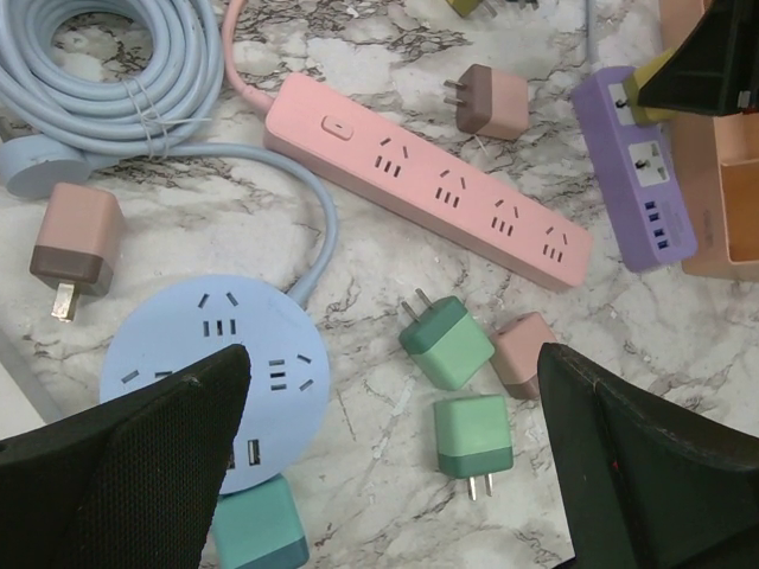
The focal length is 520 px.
To pass between the round blue socket hub at (186,337) and the green plugs at (471,432) without going around either, which side of the green plugs at (471,432) should the fingers skim past, left or right?
left
Is the x-value of the round blue socket hub at (186,337) larger than that of the green plugs at (471,432) in the image?
no
Suppose the wrist-camera picture is spun 180 degrees. Of the green plugs at (471,432) or the round blue socket hub at (186,337), which ends up closer to the image's bottom?
the round blue socket hub
